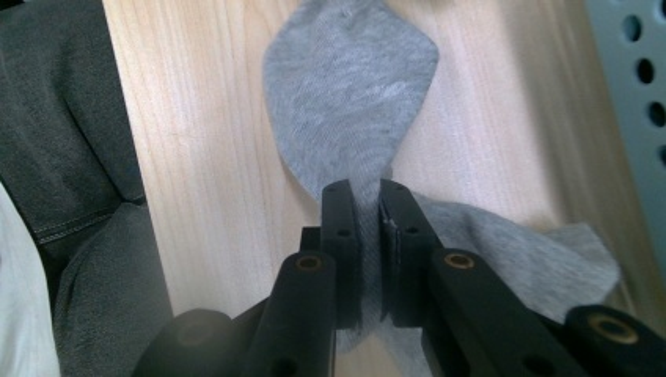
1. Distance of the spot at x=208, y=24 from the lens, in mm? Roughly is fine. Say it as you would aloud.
One hundred fifty-eight millimetres
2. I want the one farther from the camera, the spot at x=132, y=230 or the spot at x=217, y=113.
The spot at x=132, y=230
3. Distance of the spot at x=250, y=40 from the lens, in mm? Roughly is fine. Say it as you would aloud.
One hundred fifty-six millimetres
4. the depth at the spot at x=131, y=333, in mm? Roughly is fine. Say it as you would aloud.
Two hundred forty-six millimetres
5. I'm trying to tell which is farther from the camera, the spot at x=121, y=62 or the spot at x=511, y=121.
The spot at x=121, y=62
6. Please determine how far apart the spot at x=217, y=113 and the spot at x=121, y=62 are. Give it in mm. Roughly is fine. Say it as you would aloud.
Fifty-five millimetres
